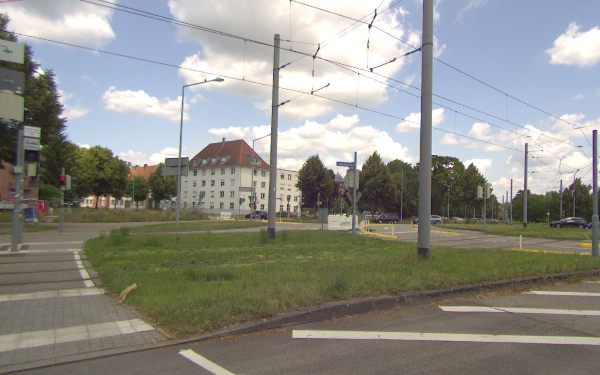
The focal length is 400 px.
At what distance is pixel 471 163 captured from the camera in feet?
247

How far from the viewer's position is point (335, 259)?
399 inches

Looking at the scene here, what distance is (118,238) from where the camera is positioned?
1363 centimetres

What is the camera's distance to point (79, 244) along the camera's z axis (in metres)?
13.5

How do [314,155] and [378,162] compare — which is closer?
[378,162]

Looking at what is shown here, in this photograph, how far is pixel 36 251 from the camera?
37.6ft

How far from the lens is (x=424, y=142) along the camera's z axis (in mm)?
10403

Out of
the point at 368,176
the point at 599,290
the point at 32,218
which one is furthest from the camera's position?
the point at 368,176

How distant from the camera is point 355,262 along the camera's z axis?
8.67 meters

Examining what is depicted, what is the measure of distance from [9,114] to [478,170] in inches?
3058

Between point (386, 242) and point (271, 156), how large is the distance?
6.08 meters

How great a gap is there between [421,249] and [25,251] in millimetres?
11070

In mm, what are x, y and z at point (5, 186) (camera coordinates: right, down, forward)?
(-50253, -209, 69506)

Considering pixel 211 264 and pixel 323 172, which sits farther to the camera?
pixel 323 172

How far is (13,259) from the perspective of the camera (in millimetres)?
10023

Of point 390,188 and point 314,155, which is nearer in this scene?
point 390,188

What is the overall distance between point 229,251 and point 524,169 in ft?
131

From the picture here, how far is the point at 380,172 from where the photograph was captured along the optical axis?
2723 inches

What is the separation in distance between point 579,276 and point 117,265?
10156 millimetres

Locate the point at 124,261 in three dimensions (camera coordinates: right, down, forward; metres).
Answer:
(-4.20, 1.71, 9.60)

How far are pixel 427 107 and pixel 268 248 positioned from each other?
6330 millimetres

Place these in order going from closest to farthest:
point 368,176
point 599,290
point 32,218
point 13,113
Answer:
point 13,113 → point 599,290 → point 32,218 → point 368,176

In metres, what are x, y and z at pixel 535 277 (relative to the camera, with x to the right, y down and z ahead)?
(4.59, 1.68, 7.53)
